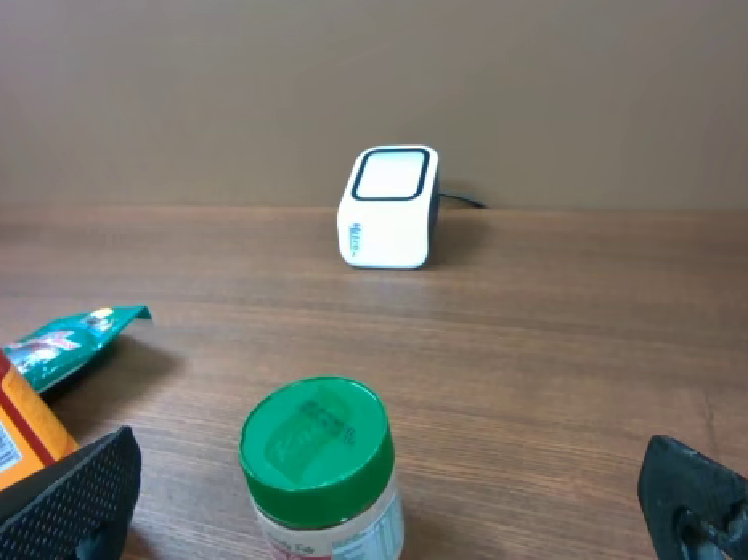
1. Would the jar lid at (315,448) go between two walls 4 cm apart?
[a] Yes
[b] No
[b]
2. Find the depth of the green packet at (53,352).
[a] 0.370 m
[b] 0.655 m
[a]
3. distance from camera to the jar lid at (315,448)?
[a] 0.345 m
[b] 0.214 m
[b]
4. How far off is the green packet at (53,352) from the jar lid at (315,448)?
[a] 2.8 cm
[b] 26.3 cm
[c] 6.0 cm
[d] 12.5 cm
[b]
